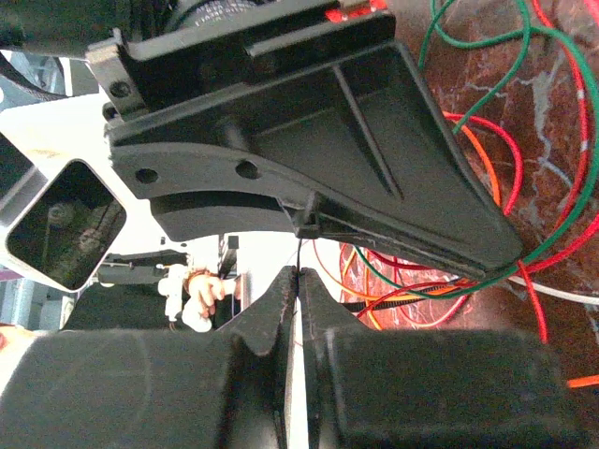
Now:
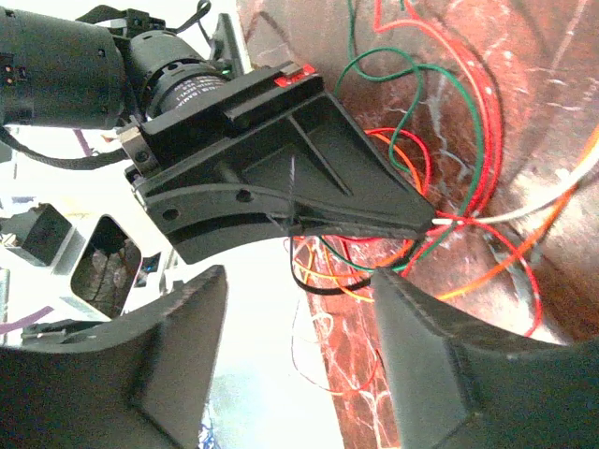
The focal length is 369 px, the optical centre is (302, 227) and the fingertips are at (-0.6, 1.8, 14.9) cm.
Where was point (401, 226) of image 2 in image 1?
[464, 261]
